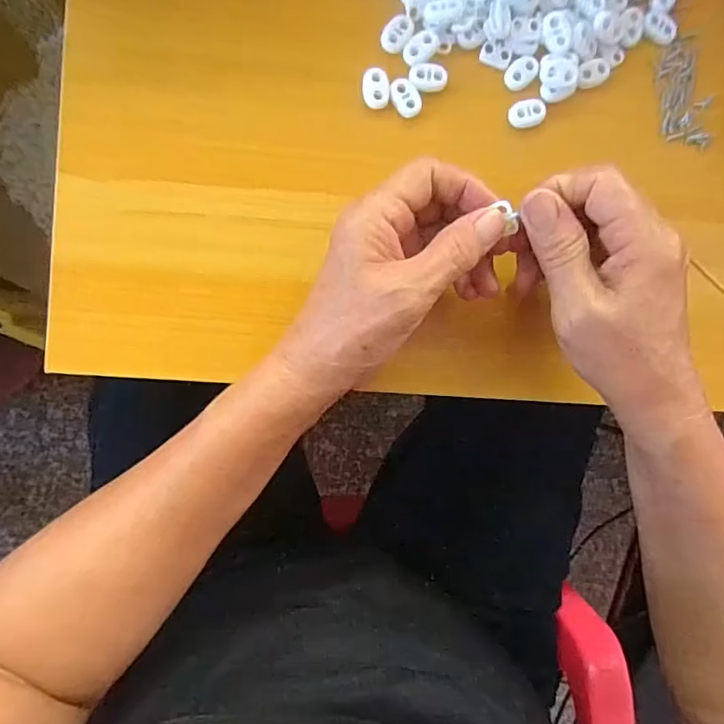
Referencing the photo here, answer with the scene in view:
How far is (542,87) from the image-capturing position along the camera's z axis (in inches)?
12.41

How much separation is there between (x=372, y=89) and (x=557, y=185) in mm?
127

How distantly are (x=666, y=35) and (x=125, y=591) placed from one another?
0.442 m

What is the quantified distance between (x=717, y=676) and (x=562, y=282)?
0.736ft

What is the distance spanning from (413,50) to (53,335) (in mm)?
263

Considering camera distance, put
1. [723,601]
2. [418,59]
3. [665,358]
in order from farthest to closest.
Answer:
[418,59] > [723,601] > [665,358]

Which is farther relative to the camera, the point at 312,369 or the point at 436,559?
the point at 436,559

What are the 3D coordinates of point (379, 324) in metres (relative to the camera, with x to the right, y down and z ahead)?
(0.008, -0.017, 0.241)

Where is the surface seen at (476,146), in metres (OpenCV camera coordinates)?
(0.070, -0.130, 0.318)

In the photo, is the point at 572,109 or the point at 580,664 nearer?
the point at 572,109

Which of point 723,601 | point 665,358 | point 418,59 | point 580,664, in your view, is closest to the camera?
point 665,358

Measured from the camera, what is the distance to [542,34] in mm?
310

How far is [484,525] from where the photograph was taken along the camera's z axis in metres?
0.453

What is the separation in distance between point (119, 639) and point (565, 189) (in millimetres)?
314

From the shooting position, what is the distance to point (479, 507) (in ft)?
1.493

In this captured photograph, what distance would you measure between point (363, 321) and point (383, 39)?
181 millimetres

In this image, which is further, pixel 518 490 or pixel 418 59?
pixel 518 490

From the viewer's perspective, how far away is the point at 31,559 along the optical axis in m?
0.253

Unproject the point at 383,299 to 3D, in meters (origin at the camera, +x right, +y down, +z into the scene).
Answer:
(0.010, -0.029, 0.240)

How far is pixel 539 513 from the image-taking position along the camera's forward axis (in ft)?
1.475

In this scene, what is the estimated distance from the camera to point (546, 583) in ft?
1.443

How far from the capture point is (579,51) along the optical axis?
1.031ft

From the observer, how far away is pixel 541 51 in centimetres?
31.6
